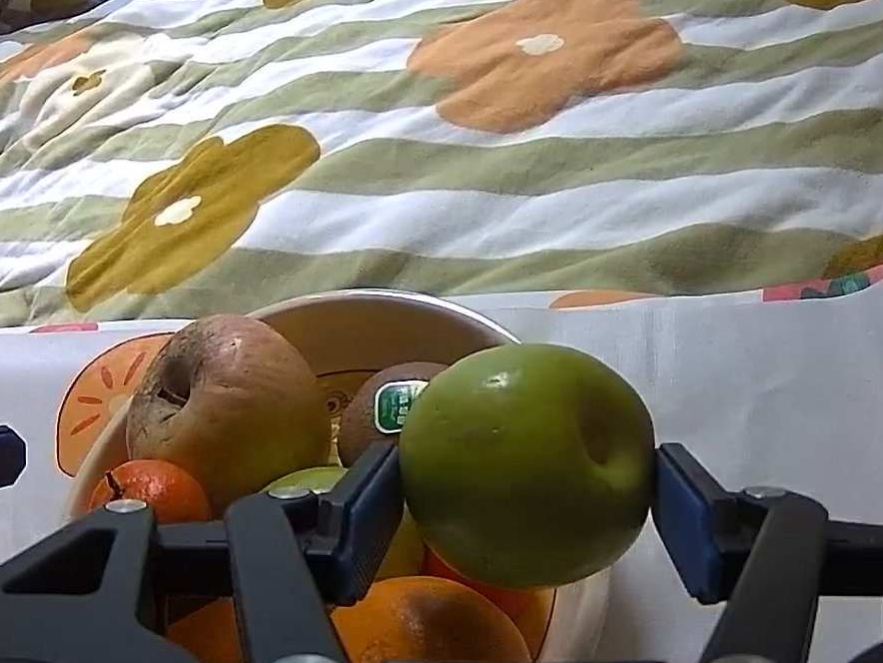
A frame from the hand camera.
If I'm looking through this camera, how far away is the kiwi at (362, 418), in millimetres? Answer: 229 mm.
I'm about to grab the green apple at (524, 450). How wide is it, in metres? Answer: 0.044 m.
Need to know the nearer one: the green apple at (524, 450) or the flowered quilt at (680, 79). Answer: The green apple.
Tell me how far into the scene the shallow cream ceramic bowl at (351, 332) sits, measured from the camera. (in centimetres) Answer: 27.9 cm.
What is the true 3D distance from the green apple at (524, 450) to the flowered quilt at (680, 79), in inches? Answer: 24.7 in.
